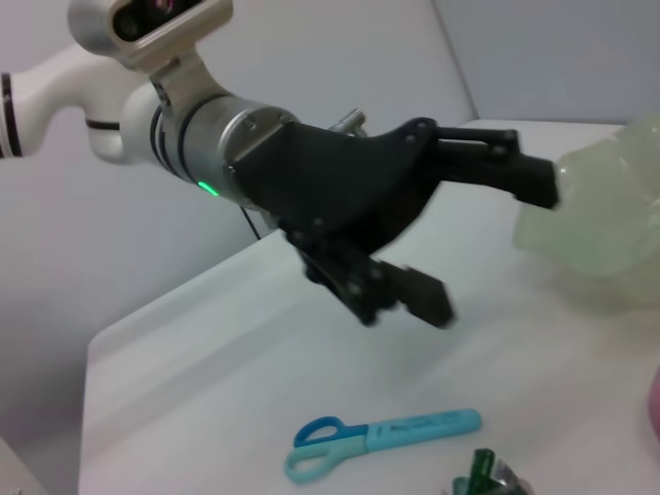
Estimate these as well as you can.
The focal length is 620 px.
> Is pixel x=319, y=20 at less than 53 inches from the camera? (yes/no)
Yes
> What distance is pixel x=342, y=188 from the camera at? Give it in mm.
276 millimeters
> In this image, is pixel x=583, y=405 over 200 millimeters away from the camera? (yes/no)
Yes
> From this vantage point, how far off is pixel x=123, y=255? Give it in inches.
31.5 inches
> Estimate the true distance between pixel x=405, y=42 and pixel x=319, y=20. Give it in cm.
12.2 centimeters
